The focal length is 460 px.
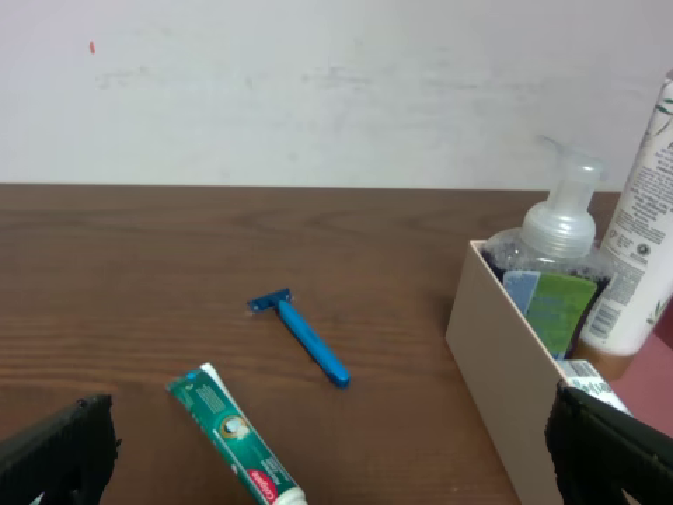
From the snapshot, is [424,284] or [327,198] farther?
[327,198]

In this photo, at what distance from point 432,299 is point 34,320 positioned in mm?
339

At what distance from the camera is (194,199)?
1.856 ft

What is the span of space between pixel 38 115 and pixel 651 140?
618 millimetres

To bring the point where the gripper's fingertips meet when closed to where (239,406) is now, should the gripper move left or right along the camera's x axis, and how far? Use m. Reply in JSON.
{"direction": "left", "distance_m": 0.059}

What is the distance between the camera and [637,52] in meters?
0.571

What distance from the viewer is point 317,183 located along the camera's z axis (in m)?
0.620

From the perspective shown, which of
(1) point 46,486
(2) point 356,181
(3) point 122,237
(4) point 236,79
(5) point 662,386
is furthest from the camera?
(2) point 356,181

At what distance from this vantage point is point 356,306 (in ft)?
1.329

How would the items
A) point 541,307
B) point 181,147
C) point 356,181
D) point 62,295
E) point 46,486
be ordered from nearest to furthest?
1. point 46,486
2. point 541,307
3. point 62,295
4. point 181,147
5. point 356,181

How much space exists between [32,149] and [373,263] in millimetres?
451

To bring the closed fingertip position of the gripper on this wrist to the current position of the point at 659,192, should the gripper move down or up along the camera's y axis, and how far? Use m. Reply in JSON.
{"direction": "up", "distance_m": 0.070}

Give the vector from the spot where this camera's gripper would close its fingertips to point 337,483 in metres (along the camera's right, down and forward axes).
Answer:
(0.004, 0.099, 0.167)

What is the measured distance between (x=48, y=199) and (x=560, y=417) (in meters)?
0.615

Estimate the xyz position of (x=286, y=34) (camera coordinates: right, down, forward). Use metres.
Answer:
(-0.057, -0.249, 0.518)

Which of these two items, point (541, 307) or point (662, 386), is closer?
point (541, 307)

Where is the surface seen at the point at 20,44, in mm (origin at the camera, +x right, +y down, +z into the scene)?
(-354, -233, 494)

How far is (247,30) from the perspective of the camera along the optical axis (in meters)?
0.511

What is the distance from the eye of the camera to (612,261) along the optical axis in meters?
0.304

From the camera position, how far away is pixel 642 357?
36.9 cm

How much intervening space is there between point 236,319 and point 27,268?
21.7 cm

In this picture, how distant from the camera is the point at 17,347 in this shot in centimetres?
33.3

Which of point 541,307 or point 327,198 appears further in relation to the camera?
point 327,198

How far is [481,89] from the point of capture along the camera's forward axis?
0.575 m

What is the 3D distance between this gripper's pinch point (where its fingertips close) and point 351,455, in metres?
0.205

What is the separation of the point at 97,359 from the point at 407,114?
1.468 feet

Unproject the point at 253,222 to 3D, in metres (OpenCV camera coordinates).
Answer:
(-0.097, -0.035, 0.528)
